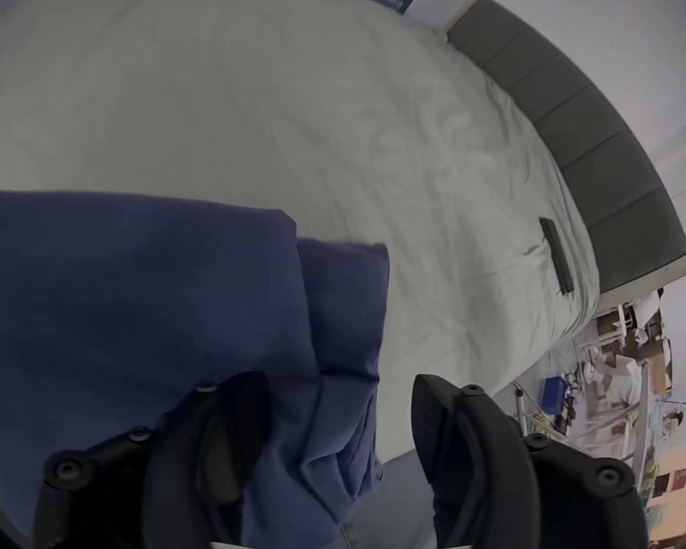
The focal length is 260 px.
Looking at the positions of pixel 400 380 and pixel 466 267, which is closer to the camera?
pixel 400 380

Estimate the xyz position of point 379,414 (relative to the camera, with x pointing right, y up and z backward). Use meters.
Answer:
(0.023, -0.089, -0.151)

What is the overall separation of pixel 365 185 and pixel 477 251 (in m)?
0.140

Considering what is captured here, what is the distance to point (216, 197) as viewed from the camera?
0.472 ft

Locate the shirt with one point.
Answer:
(132, 310)

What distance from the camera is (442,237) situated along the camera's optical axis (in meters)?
0.229

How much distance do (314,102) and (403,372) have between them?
0.242 m

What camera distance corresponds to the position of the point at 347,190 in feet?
0.635

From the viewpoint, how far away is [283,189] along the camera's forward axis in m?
0.168

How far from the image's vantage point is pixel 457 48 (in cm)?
67.4

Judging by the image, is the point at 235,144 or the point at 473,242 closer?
the point at 235,144

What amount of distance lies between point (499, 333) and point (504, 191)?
0.765 feet

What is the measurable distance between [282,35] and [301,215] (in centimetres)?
27.2

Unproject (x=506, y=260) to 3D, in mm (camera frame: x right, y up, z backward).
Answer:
(199, 15, -280)

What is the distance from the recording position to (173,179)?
13.2 cm

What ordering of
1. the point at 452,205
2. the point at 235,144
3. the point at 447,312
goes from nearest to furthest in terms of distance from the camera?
the point at 235,144 < the point at 447,312 < the point at 452,205

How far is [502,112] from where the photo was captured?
48.9 centimetres

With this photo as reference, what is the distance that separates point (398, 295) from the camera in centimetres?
18.5
